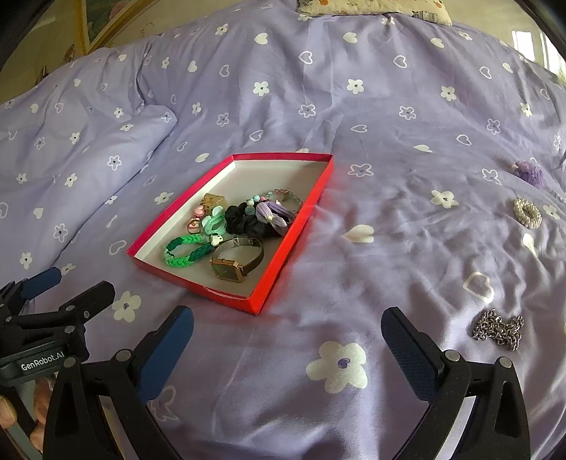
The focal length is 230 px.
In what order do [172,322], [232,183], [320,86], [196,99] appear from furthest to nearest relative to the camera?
[196,99] > [320,86] > [232,183] > [172,322]

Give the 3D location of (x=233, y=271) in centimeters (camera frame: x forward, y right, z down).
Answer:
(21.4, -4.8, 4.0)

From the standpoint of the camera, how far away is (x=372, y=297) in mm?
166

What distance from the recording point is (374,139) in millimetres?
393

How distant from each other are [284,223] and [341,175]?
0.17 m

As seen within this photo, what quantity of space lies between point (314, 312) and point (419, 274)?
9.9 centimetres

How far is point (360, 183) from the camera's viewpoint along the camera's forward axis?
12.35 inches

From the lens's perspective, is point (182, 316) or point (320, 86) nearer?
point (182, 316)

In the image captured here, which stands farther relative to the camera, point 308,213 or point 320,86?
point 320,86

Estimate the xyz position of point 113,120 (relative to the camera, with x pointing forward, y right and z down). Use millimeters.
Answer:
(609, -649, -432)

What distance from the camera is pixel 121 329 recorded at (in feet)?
0.60

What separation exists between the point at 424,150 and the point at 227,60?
1.810 feet

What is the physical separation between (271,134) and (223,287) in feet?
1.29

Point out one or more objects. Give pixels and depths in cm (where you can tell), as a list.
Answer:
- silver chain (499,329)
- bed (390,137): 38.8 cm
- purple scrunchie (530,172)

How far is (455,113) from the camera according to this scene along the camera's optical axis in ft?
1.22

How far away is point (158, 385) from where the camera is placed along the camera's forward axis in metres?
0.06

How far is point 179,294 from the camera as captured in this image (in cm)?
21.8

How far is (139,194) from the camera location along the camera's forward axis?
18.00 inches
